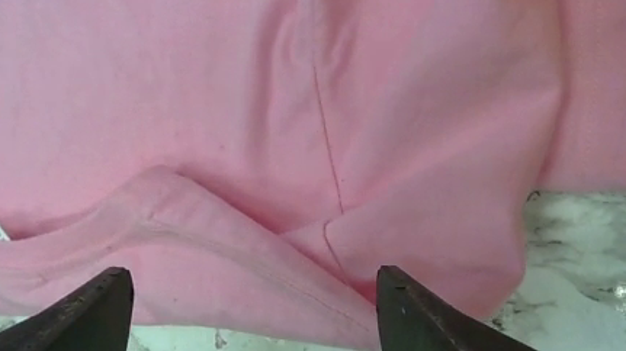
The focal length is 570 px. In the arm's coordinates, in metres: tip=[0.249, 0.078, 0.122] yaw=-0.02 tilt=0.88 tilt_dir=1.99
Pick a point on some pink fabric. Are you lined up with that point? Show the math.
Pink fabric: at (211, 80)
Spot straight below the gripper: (363, 232)
Offset right in the image ≈ -0.078 m
Offset up in the image ≈ 0.066 m
Image right, in the arm's axes = (cos(yaw), sin(yaw)) = (cos(-0.02), sin(-0.02)) = (1.000, -0.020)
Image up, in the arm's axes = (-sin(yaw), cos(yaw)) = (0.020, 1.000)
Move = offset right × image right + offset up × image up = -0.078 × (1.000, -0.020) + 0.066 × (0.020, 1.000) = (-0.077, 0.068) m
Target = tip + move = (0.249, 0.078) + (-0.077, 0.068) = (0.172, 0.146) m
Length of the move = √((-0.077)² + 0.068²) = 0.103 m
Lined up (within 0.02 m)? 0.103 ≥ 0.02, so no
